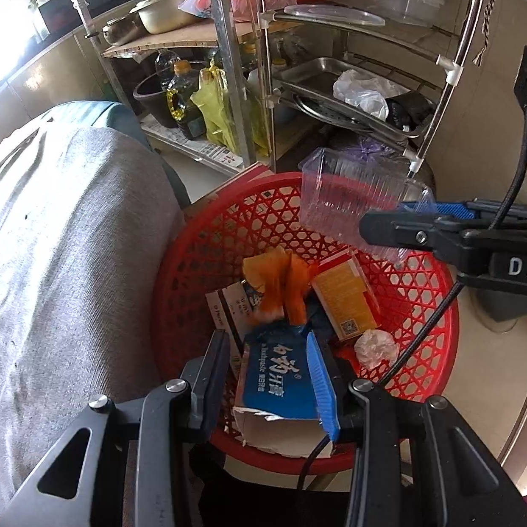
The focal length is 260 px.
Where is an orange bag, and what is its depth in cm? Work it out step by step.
Position in the image: (281, 284)
Edge pixels: (277, 319), (278, 245)
Span in the image = sqrt((278 - 277)^2 + (319 - 245)^2) = 74 px
Actual span: about 7.5 cm
Distance = focal length * actual span / span in the image = 260 * 7.5 / 74 = 26.4 cm
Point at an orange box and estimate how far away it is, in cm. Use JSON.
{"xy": [344, 297], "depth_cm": 24.1}
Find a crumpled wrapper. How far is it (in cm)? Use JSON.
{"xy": [373, 347], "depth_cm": 21.6}
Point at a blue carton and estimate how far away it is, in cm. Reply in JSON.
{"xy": [274, 373], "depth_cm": 16.9}
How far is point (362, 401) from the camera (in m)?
0.070
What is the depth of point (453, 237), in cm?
8.3
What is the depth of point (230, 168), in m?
0.700
